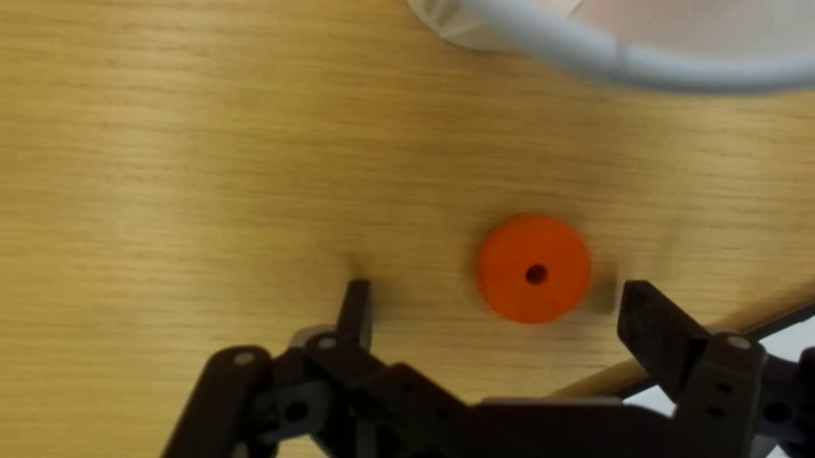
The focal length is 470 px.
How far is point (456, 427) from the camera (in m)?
0.080
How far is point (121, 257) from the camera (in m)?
0.151
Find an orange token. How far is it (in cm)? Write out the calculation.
Pixel: (533, 268)
Endpoints: (477, 269), (590, 269)
Size in pixels = 590 - 477 = 113 px
True size ≈ 3.6 cm
Distance = focal length × true size / size in pixels = 470 × 3.6 / 113 = 15.0 cm
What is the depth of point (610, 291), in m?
0.163
